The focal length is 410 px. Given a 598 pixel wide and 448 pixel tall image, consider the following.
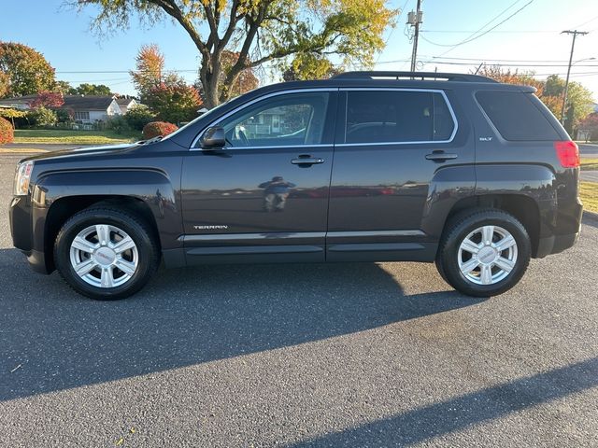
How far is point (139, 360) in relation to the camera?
9.16ft

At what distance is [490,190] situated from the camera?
3709 mm

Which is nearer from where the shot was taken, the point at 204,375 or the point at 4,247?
the point at 204,375

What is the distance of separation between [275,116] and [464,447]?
9.42 feet

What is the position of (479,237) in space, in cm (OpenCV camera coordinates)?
(171, 13, 385)

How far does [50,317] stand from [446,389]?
3.07 metres

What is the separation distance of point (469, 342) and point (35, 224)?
146 inches

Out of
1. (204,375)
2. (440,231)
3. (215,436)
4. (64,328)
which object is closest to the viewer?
(215,436)

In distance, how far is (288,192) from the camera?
3.55 m

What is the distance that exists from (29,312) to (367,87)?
11.6ft

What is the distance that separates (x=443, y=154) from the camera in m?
3.63

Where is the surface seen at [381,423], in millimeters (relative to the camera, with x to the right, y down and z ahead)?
(456, 1101, 2250)

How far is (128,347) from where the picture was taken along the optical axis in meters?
2.94

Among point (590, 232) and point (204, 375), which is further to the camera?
point (590, 232)

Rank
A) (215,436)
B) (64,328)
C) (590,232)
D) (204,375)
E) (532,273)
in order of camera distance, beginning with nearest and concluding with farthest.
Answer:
(215,436) < (204,375) < (64,328) < (532,273) < (590,232)

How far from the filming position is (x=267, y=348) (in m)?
2.98

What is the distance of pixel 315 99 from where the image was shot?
371cm

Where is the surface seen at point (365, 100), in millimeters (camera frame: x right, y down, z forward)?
(610, -1130, 3723)

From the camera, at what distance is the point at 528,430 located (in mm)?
2217

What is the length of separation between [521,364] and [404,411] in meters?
1.07

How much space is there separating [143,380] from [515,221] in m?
3.38

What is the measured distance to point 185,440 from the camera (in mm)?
2105
